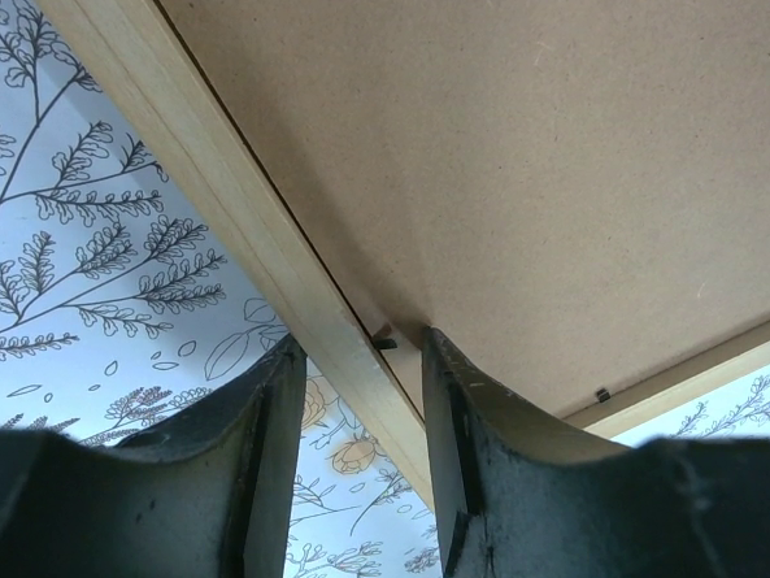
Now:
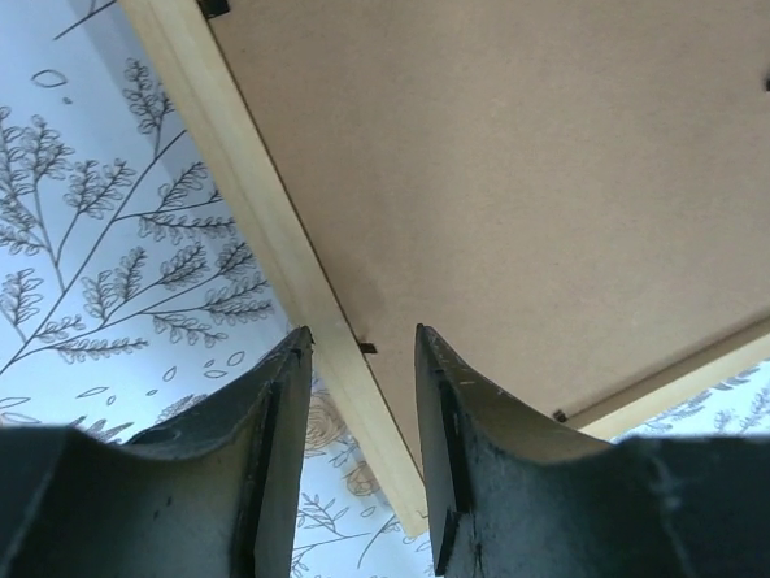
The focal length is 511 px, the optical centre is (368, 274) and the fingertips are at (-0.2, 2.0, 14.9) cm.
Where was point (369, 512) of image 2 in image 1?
[358, 488]
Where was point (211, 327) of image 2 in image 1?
[151, 317]
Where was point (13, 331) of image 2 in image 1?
out of view
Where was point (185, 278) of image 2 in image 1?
[108, 265]
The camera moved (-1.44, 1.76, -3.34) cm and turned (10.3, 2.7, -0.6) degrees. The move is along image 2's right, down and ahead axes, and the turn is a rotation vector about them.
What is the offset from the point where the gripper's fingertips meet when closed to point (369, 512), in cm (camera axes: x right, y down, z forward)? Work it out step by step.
Same point in image 1: (358, 488)
Lens distortion: small
Corrected for the turn = (358, 488) rotated by (-10.3, -2.7, 0.6) degrees = (329, 607)
Shift in y = 607 - 512 = 95 px
Pixels from centre = 607 - 274 = 333 px
Depth = (focal length · move down - pixels from centre · move ahead) / shift = (511 · 1.76 - 333 · (-3.34)) / 95 = (899.36 - (-1112.22)) / 95 = 2011.58 / 95 = 21.2 cm
Right of the camera = (x - centre x) · depth / focal length = (369 - 368) · 21.2 / 511 = 0.0 cm
Down from the camera = (y - centre y) · depth / focal length = (512 - 274) · 21.2 / 511 = 9.9 cm
From the fingertips = (right, down, depth) - fingertips = (0.0, 9.9, 21.2) - (-0.2, 2.0, 14.9) = (0.2, 7.9, 6.3) cm
Would the fingertips close on that exact spot? no
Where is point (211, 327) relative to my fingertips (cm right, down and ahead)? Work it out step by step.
Same point in image 1: (151, 317)
Lens distortion: small
Corrected for the turn = (151, 317) rotated by (-10.3, -2.7, 0.6) degrees = (113, 411)
Shift in x = 113 - 211 = -98 px
Pixels from centre = 113 - 368 = -255 px
Depth = (focal length · move right - pixels from centre · move ahead) / shift = (511 · (-1.44) - (-255) · (-3.34)) / (-98) = (-735.84 - 851.7) / (-98) = -1587.54 / (-98) = 16.2 cm
Right of the camera = (x - centre x) · depth / focal length = (211 - 368) · 16.2 / 511 = -5.0 cm
Down from the camera = (y - centre y) · depth / focal length = (327 - 274) · 16.2 / 511 = 1.7 cm
From the fingertips = (right, down, depth) - fingertips = (-5.0, 1.7, 16.2) - (-0.2, 2.0, 14.9) = (-4.8, -0.3, 1.3) cm
Would the fingertips close on that exact spot? maybe
